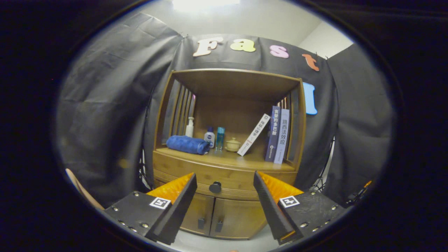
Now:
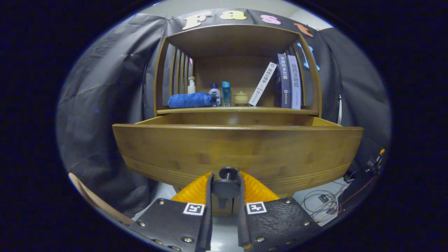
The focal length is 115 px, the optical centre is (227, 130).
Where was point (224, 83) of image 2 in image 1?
[220, 129]
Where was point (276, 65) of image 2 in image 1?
[269, 117]
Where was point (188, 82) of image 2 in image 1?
[187, 121]
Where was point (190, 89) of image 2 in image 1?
[188, 129]
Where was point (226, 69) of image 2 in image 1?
[224, 112]
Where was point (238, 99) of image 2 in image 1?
[230, 147]
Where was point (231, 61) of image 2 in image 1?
[231, 104]
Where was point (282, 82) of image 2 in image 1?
[270, 137]
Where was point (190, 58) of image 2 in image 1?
[193, 95]
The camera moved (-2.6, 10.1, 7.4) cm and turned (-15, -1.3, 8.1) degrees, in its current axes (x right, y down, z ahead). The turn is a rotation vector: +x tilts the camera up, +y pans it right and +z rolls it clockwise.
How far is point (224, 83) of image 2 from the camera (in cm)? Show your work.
Same point in image 1: (220, 129)
Lens distortion: too large to triangulate
Estimated depth ≈ 52.8 cm
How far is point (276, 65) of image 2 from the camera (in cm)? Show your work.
Same point in image 1: (269, 117)
Lens distortion: too large to triangulate
Estimated depth ≈ 39.3 cm
